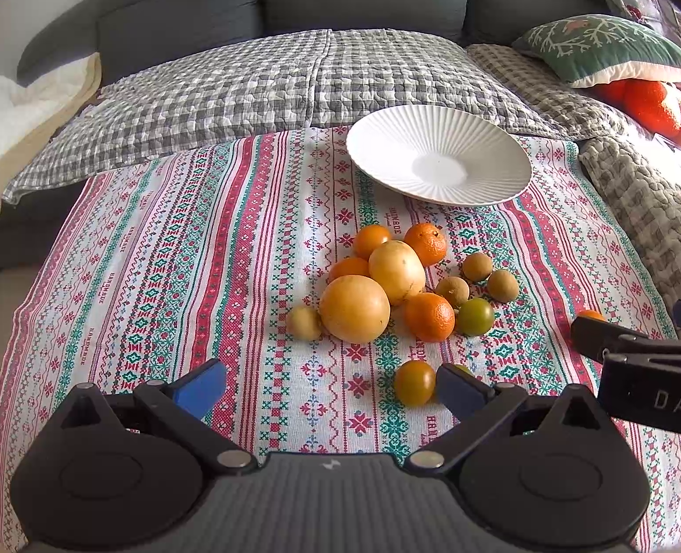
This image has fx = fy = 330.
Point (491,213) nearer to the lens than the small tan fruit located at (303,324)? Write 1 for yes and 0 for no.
0
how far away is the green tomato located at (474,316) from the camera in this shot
about 22.4 cm
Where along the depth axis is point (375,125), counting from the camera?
about 36.9 cm
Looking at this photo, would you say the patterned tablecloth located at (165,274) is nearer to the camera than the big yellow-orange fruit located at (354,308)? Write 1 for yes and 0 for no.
0
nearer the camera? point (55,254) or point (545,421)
point (545,421)
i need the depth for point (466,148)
about 36.4 cm
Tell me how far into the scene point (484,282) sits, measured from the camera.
about 26.6 cm
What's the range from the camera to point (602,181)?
about 33.3 cm
